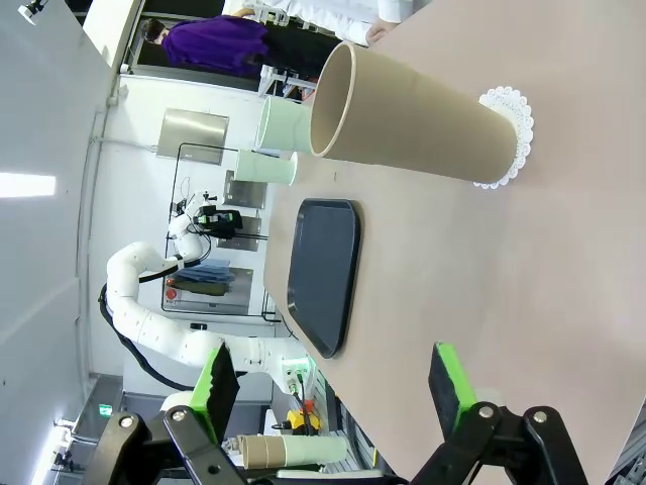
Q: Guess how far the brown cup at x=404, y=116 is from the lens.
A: 0.7 feet.
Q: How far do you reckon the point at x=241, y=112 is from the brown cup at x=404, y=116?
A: 14.6 feet.
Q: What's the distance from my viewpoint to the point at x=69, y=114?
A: 8.6 feet.
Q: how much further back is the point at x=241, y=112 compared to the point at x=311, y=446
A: 11.2 feet.
